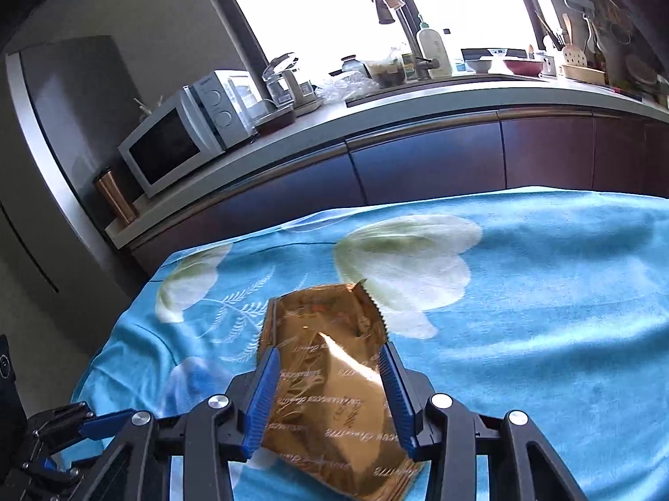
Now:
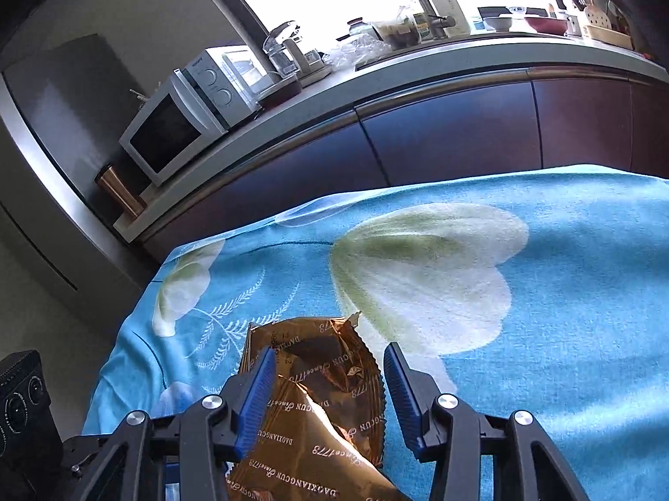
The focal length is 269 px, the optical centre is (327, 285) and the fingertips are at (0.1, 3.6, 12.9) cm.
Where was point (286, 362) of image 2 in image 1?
[310, 317]
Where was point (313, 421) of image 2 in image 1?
[335, 354]
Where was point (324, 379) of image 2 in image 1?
[340, 327]
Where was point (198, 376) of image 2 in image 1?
[213, 350]
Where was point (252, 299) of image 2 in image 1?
[265, 286]
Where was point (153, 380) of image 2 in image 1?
[160, 362]
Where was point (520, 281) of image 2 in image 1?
[476, 263]
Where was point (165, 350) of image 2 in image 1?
[174, 334]
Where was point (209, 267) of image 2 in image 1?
[216, 265]
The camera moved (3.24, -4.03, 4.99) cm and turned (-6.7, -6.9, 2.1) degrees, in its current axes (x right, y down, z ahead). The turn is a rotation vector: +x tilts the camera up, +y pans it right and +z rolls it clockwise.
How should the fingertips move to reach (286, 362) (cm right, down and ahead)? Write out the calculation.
In image 1: (310, 317)
Lens distortion: small
With the camera's turn undone = (310, 317) rotated by (6.7, 6.9, -2.1) degrees = (343, 285)
Shift in y = 285 - 362 = -77 px
Pixels from centre = 285 - 285 = 0 px
Depth = (focal length * move down - pixels from centre * move ahead) / shift = (269 * (-4.03) - 0 * 4.99) / (-77) = (-1084.07 - 0) / (-77) = -1084.07 / (-77) = 14.1 cm
Right of the camera ~ -2.2 cm
Down from the camera ~ 4.2 cm
From the fingertips = (right, down, depth) - fingertips = (-2.2, 4.2, 14.1) - (0.1, 3.6, 12.9) = (-2.3, 0.6, 1.2) cm
Between the fingers? maybe
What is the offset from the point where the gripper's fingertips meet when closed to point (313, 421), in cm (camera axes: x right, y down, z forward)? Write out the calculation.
In image 1: (335, 354)
Lens distortion: too large to triangulate
Depth ~ 11.3 cm
Right of the camera ~ -0.7 cm
Down from the camera ~ 6.3 cm
From the fingertips = (right, down, depth) - fingertips = (-0.7, 6.3, 11.3) - (0.1, 3.6, 12.9) = (-0.8, 2.7, -1.6) cm
Between the fingers? no
